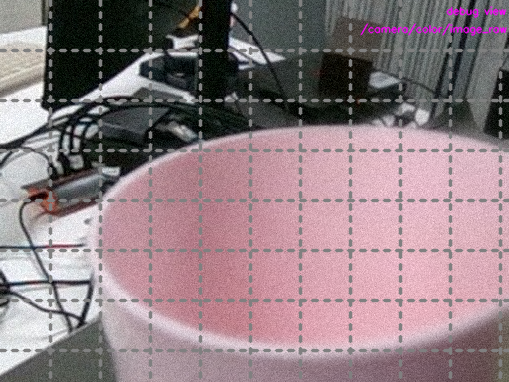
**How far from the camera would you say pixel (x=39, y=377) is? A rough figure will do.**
The camera is separated from pixel (x=39, y=377) by 28 inches.

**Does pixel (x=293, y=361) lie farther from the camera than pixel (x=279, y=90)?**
Nope.

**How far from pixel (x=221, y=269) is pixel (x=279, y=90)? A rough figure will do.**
Straight-line distance, pixel (x=279, y=90) to pixel (x=221, y=269): 43 inches.

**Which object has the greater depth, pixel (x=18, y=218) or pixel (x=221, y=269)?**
Comparing pixel (x=221, y=269) and pixel (x=18, y=218), the more distant object is pixel (x=18, y=218).

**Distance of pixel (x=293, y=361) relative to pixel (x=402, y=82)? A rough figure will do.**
Going straight from pixel (x=402, y=82) to pixel (x=293, y=361) covers 51 inches.

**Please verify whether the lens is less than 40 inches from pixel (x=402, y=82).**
Nope.

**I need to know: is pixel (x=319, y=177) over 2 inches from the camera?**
Yep.

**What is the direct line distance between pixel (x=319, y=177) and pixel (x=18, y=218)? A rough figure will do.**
The segment joining pixel (x=319, y=177) and pixel (x=18, y=218) has a length of 33 inches.

